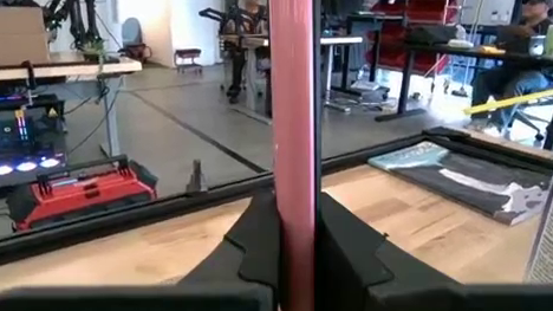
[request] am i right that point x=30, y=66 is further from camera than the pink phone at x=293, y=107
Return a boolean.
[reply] true
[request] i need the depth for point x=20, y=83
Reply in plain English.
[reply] Maybe 7.1 feet.
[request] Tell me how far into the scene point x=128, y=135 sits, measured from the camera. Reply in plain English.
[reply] Somewhere near 11.2 feet.
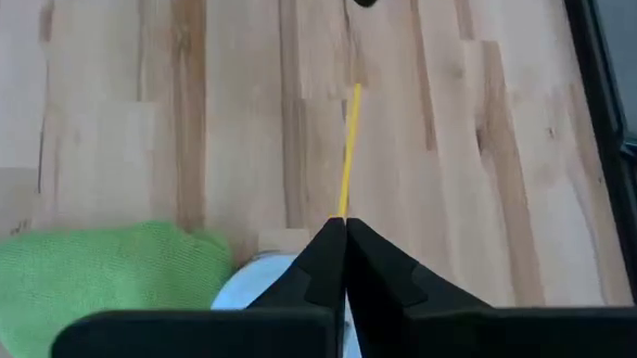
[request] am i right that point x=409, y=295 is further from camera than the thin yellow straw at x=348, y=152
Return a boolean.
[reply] false
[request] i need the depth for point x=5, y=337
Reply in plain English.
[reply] Maybe 0.7 feet.
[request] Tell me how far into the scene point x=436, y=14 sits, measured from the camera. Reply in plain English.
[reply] Somewhere near 1.1 feet.
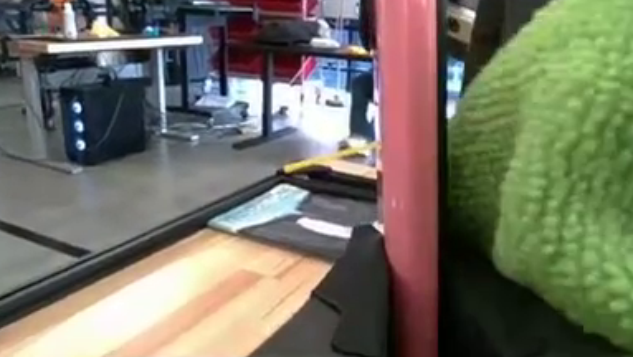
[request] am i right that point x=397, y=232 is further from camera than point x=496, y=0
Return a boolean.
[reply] false
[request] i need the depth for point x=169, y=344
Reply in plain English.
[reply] Maybe 1.4 feet.
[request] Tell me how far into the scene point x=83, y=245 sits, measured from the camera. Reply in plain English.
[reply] Somewhere near 8.6 feet.
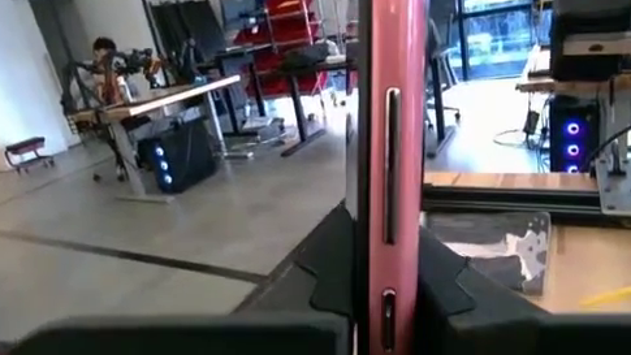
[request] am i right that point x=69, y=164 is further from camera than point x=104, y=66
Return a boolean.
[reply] true
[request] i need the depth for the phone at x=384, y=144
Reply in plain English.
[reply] Maybe 0.2 feet.
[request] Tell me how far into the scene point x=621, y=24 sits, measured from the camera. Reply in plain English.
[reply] Somewhere near 0.6 feet.
